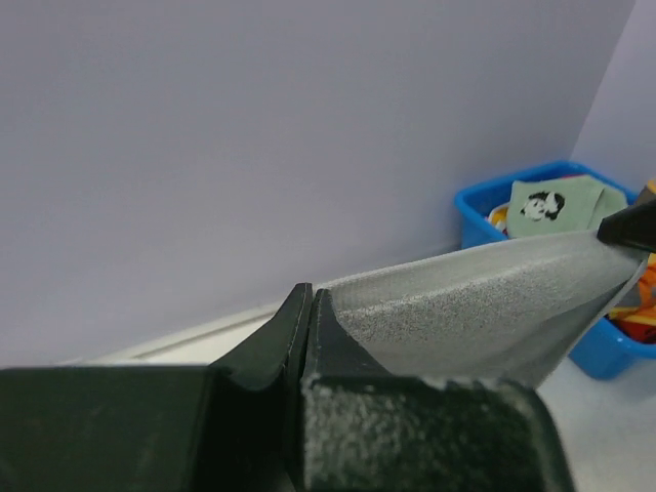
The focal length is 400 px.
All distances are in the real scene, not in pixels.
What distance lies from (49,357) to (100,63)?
46.9 cm

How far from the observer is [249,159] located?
54.6cm

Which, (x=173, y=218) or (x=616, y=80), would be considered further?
(x=616, y=80)

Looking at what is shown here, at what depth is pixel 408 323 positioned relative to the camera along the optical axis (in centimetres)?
17.7

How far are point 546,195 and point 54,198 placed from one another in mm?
704

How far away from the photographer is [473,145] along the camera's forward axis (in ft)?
2.287

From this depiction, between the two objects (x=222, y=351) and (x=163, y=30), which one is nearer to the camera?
(x=163, y=30)

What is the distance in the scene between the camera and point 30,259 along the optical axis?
20.26 inches

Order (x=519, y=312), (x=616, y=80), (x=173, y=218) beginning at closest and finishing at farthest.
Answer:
(x=519, y=312), (x=173, y=218), (x=616, y=80)

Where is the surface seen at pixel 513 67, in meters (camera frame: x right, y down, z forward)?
(0.292, -0.286, 0.623)

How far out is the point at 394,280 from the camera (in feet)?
0.572

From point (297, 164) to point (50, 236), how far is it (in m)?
0.334

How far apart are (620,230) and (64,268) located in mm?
616

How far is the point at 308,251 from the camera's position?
2.292 feet

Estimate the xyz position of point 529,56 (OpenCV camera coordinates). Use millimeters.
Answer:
(318, -303, 622)

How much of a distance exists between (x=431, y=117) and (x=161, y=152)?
0.396 m

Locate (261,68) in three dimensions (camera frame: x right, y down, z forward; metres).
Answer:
(-0.076, -0.217, 0.478)

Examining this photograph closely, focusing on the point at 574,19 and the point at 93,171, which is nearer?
the point at 93,171

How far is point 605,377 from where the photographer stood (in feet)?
1.900

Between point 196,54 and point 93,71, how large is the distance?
10.6cm

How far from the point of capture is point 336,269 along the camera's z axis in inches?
29.77

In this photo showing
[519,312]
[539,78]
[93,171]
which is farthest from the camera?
[539,78]

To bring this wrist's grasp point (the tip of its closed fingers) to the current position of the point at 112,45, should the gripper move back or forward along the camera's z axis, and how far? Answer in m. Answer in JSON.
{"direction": "forward", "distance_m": 0.256}

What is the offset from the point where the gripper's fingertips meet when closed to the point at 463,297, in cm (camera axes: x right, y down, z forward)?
(7.1, 0.5, 4.3)

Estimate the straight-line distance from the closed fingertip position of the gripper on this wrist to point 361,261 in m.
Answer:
0.625

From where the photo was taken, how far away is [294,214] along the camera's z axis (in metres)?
0.636

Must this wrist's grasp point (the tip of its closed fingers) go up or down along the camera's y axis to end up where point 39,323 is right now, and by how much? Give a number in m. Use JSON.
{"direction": "down", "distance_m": 0.089}
